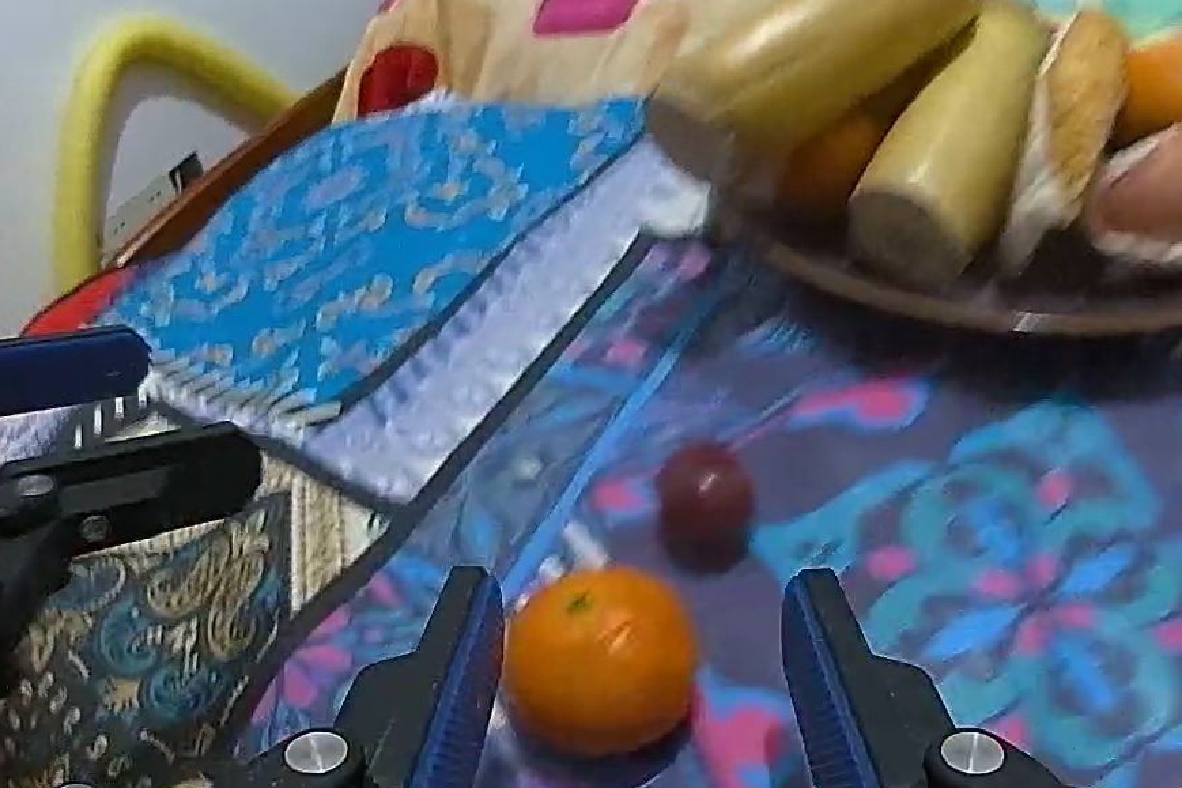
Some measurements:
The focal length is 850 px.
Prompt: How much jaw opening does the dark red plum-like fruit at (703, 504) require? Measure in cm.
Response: 2.0

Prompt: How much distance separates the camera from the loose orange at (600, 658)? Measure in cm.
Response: 12.6

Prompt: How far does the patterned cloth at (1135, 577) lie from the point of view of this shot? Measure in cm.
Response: 14.3

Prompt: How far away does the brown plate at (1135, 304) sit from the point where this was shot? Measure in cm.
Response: 18.1

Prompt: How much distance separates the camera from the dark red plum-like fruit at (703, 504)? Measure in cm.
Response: 16.3

